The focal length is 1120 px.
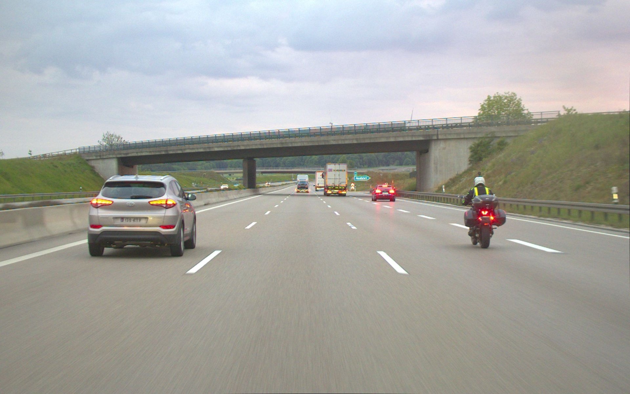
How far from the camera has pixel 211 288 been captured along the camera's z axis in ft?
55.0

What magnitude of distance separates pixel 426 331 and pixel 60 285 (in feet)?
24.0

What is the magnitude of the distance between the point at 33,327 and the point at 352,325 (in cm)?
349

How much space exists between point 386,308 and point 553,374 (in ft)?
16.1

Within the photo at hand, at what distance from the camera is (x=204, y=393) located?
8401 millimetres

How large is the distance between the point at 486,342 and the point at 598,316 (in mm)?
2886

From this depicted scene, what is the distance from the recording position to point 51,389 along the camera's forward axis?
8671 mm

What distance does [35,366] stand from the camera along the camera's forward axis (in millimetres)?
9606

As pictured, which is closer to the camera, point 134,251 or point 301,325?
point 301,325

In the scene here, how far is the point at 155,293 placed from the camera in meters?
16.1

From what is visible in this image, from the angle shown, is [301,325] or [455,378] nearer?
[455,378]

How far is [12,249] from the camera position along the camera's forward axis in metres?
24.8

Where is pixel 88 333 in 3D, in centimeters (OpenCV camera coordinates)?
(-236, 146, 1181)

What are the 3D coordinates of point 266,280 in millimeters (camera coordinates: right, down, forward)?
(-759, 1408, 18268)

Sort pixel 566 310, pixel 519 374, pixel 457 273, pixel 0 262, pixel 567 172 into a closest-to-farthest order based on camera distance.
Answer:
pixel 519 374, pixel 566 310, pixel 457 273, pixel 0 262, pixel 567 172

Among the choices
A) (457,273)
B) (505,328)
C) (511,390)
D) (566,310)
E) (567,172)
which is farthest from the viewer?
(567,172)

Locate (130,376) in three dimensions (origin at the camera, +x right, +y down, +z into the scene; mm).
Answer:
(-1494, 1494, 9200)

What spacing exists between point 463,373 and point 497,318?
391 centimetres

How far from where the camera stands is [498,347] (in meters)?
10.8

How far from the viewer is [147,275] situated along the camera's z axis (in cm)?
1911

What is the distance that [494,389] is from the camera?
28.3 feet

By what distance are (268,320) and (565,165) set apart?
6627 cm
